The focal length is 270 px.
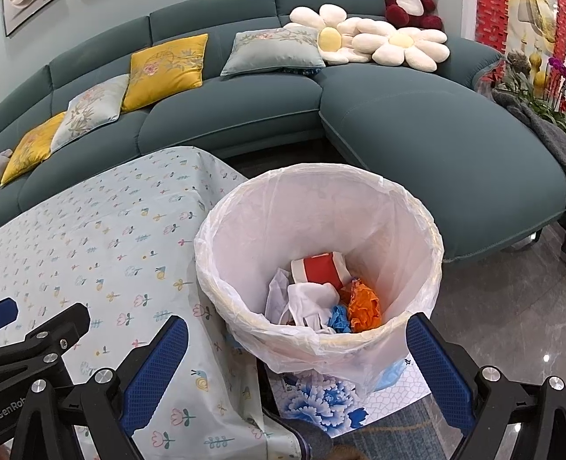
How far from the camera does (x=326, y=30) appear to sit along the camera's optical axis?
1.14 m

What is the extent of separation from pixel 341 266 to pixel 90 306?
13.98 inches

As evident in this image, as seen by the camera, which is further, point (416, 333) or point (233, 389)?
point (233, 389)

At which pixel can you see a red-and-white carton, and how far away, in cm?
[318, 270], 40.9 cm

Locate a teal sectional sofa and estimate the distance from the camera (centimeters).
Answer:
(427, 133), 53.5 centimeters

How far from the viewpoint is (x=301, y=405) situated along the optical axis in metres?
0.36

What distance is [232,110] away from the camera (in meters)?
0.88

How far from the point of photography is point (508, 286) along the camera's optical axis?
651 millimetres

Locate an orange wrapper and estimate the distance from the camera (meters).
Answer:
[363,306], 0.335 meters

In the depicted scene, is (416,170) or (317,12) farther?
(317,12)

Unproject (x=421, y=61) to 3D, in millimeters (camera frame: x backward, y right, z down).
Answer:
(-968, 626, -800)

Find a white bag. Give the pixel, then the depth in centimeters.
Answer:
(383, 211), 33.4 centimeters

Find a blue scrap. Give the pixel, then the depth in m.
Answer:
(337, 319), 0.349 m

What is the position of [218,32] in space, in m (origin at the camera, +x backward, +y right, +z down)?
(-1.125, -0.356, -1.045)

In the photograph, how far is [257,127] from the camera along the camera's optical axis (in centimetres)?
91.9

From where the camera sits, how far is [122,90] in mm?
1014

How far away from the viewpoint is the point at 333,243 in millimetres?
419

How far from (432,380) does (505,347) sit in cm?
77.6

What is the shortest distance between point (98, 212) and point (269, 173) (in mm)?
316

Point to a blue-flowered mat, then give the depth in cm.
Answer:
(326, 404), 35.7 cm

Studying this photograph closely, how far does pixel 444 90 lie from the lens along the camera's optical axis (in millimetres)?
722

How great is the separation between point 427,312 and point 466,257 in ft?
1.01

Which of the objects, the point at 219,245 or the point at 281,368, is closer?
the point at 281,368
